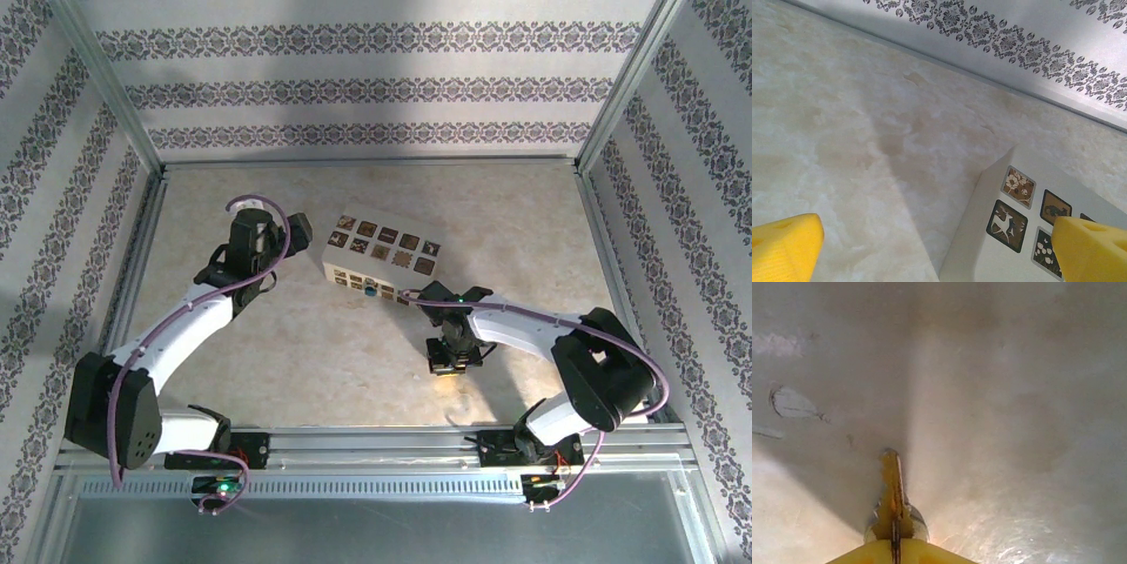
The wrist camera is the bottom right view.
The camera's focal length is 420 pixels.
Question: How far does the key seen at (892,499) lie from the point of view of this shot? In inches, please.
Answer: 3.4 in

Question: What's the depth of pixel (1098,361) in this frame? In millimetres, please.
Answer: 70 mm

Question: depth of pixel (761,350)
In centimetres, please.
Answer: 6.8 cm

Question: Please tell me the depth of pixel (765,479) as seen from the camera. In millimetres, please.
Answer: 84 mm

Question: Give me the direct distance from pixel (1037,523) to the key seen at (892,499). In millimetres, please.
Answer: 30 mm

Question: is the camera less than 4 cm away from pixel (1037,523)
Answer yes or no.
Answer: no

